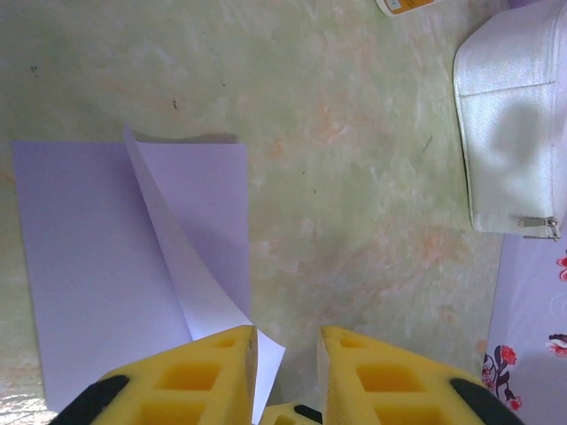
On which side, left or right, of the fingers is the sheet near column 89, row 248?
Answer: From what I can see, left.
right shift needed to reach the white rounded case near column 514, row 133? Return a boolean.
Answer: true
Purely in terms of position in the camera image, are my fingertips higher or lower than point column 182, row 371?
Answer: In the camera image, the fingertips appear higher than point column 182, row 371.
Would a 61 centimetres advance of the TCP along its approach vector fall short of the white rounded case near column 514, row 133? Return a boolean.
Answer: false
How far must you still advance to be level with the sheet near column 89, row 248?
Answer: 4.2 centimetres or so.
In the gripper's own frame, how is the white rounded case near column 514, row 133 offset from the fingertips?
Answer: Move 24.3 centimetres to the right, 3.5 centimetres down and 30.4 centimetres forward.
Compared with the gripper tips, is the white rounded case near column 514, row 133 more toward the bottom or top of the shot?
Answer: The white rounded case near column 514, row 133 is closer to the top edge than the gripper tips.
